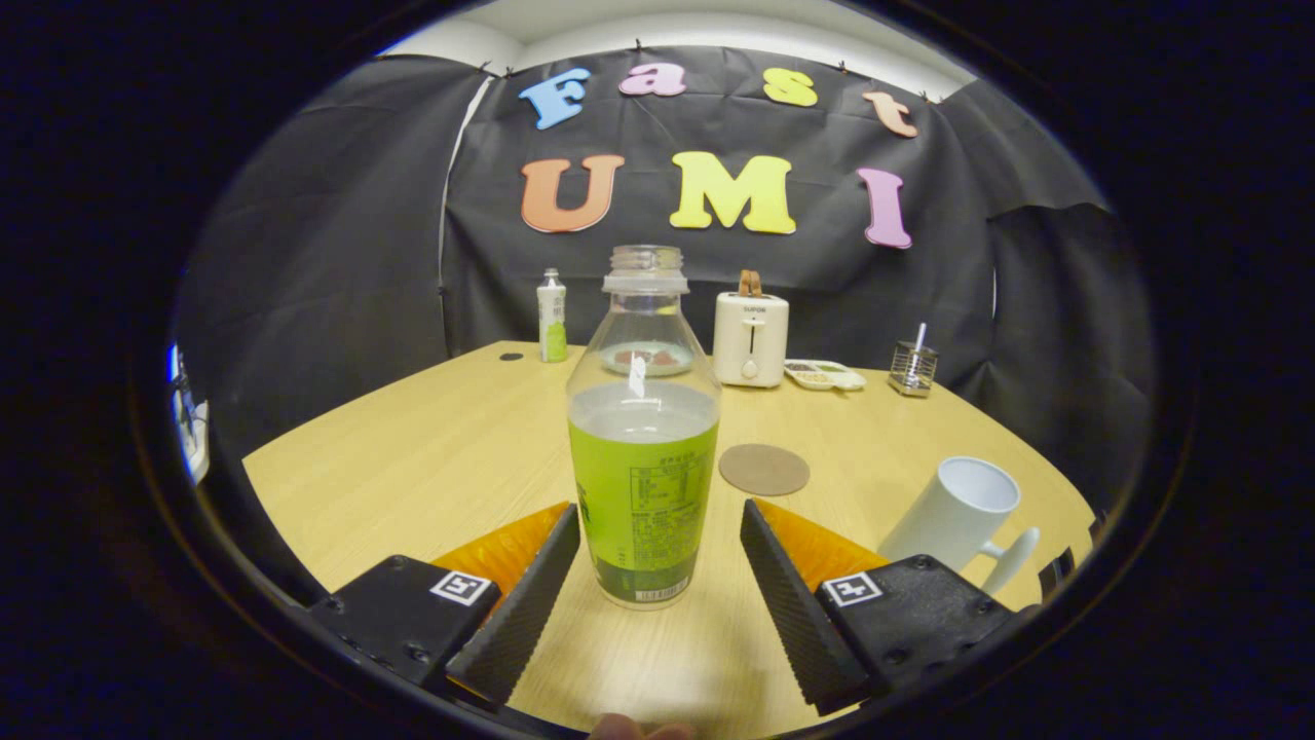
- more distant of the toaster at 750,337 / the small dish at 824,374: The small dish
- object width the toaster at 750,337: 11.5 cm
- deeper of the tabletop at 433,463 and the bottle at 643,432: The tabletop
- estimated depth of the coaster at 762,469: 28.9 cm
